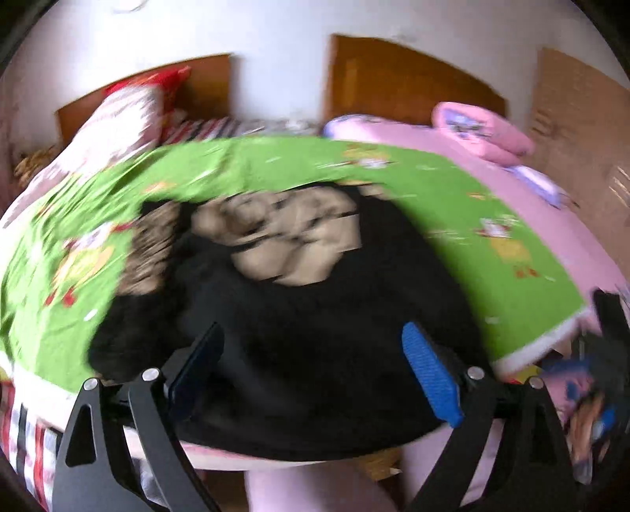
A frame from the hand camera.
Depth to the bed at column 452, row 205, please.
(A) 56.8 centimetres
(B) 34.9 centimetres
B

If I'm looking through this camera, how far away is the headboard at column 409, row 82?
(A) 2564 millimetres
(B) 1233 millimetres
B

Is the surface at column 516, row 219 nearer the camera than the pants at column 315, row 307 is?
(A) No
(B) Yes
A

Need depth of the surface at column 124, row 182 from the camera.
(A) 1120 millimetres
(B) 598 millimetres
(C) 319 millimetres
C

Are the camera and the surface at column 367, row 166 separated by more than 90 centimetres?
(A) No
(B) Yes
A

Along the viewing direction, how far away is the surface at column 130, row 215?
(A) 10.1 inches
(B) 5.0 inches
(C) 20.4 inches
A

